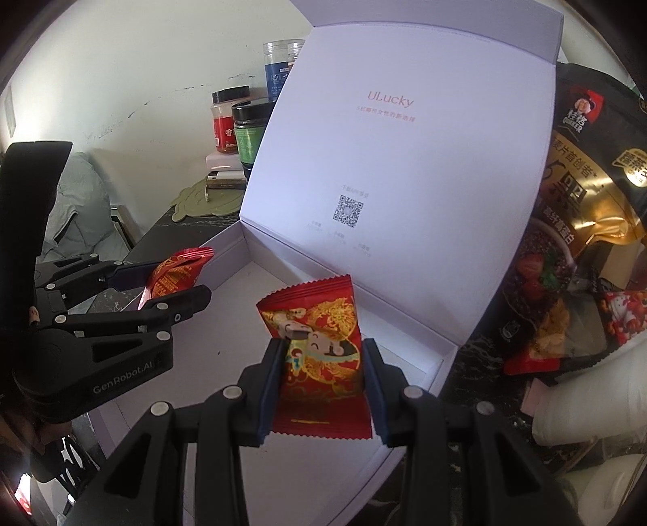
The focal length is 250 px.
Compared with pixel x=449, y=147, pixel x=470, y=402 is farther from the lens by 1.6 inches.
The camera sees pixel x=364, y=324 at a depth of 7.7 inches.
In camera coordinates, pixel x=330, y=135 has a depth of 6.5 inches.
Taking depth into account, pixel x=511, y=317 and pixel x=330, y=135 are 8.5 inches apart.
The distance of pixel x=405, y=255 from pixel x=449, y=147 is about 3.0 inches.
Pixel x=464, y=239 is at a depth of 5.1 inches.
